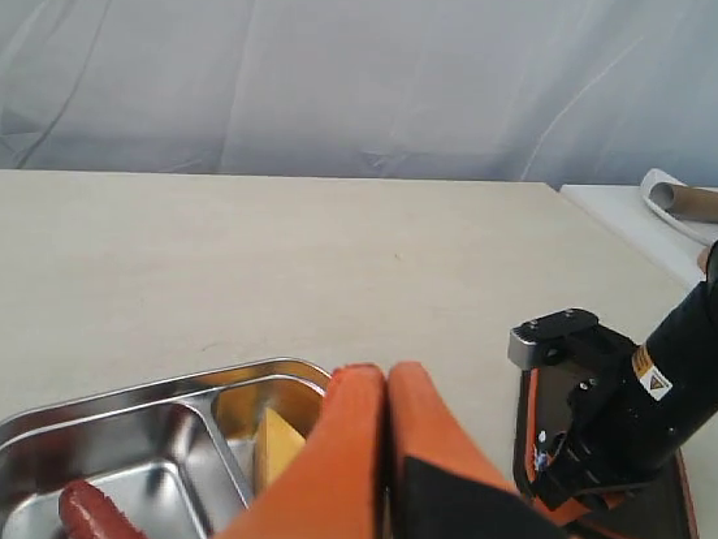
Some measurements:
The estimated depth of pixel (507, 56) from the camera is 90 cm.
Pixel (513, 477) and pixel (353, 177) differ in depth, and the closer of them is pixel (513, 477).
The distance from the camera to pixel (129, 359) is 49 cm.
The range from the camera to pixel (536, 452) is 50 cm.
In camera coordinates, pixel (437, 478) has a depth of 8 cm.
